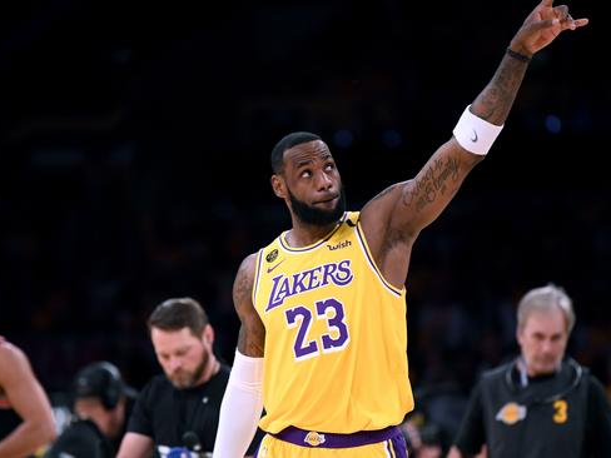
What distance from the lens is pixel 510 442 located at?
489 inches

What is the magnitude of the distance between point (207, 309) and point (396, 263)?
1675cm

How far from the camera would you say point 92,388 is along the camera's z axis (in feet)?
45.7

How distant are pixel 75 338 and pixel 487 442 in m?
14.3

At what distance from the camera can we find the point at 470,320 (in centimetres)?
2365

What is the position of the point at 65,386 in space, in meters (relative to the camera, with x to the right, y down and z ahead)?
(-2.35, 1.54, 25.23)

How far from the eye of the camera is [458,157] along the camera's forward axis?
29.7ft

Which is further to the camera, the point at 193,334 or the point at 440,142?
the point at 440,142

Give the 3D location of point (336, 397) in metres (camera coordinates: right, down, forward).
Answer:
(0.11, 0.60, 9.22)

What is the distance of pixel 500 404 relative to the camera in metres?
12.6

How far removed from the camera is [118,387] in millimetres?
14200

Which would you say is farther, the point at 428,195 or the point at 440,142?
the point at 440,142

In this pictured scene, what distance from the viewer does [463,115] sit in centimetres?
902

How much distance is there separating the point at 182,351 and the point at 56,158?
1932 cm

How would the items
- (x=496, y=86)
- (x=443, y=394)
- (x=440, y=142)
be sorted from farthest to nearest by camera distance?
(x=440, y=142), (x=443, y=394), (x=496, y=86)

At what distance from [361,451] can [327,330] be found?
0.45m

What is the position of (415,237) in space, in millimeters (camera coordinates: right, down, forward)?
(403, 30, 9467)

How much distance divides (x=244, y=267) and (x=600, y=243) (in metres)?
14.6

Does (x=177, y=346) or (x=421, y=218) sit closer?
(x=421, y=218)

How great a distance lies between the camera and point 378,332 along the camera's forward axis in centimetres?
925

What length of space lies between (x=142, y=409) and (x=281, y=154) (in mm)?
3297

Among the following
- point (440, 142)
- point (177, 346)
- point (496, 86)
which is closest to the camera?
point (496, 86)

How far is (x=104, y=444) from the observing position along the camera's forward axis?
13240 millimetres
